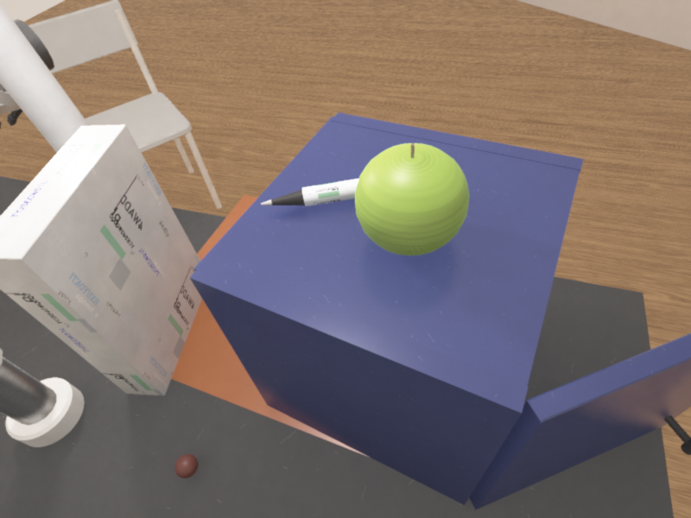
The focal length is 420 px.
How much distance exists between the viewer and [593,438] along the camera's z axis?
0.356 metres

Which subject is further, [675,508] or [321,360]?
[675,508]

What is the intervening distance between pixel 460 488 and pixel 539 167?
31.5 centimetres

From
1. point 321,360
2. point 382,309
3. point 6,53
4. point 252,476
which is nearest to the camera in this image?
point 382,309

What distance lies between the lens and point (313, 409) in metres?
0.450

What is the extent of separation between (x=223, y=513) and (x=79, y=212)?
0.353 m

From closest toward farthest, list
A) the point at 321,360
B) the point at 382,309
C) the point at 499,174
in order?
the point at 382,309
the point at 321,360
the point at 499,174

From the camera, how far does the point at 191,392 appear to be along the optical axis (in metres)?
0.559

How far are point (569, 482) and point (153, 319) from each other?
51.9cm

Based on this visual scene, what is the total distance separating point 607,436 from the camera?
1.239 feet

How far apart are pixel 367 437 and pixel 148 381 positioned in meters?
0.286

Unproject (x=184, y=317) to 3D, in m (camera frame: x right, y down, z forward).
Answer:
(-0.234, 0.085, 0.606)

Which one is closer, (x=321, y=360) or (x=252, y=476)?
(x=321, y=360)

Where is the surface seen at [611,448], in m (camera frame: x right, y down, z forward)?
(0.293, 0.209, 0.460)

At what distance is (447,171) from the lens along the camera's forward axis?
0.281m

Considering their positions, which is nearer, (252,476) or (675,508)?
(252,476)

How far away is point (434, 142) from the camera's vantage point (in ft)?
1.391

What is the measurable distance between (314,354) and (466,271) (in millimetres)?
134

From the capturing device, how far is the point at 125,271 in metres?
0.475

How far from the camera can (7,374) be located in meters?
0.462

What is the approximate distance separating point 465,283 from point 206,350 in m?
0.424

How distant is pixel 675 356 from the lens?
0.845 feet

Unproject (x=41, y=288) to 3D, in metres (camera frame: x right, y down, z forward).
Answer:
(-0.274, 0.027, 0.377)
